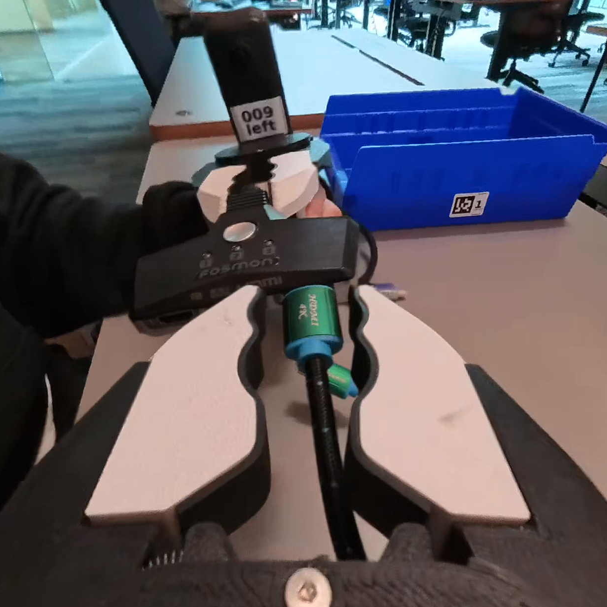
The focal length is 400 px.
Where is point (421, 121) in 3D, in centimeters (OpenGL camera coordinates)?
(17.4, 26.4, -59.0)

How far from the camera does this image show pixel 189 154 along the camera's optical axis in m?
0.69

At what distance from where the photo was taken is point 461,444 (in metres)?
0.07

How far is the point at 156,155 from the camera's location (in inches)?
26.98

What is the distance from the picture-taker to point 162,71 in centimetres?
126.4

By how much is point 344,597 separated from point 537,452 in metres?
0.04

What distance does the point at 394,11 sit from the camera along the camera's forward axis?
431.9cm

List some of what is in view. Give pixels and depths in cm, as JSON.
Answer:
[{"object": "green HDMI plug", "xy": [309, 322], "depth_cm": 13.2}, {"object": "grey table", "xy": [553, 330], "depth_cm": 34.1}, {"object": "black switch", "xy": [249, 260], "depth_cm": 15.5}]

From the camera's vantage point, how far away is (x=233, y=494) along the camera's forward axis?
0.07m

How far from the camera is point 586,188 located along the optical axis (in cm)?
55.3

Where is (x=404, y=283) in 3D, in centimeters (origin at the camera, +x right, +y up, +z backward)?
(10.2, 1.9, -39.9)

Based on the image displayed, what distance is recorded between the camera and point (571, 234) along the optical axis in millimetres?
463
